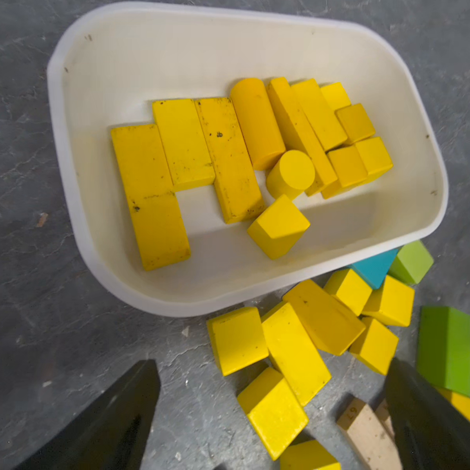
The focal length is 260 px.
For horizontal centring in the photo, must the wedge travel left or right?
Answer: left
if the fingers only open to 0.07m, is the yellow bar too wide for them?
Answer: no
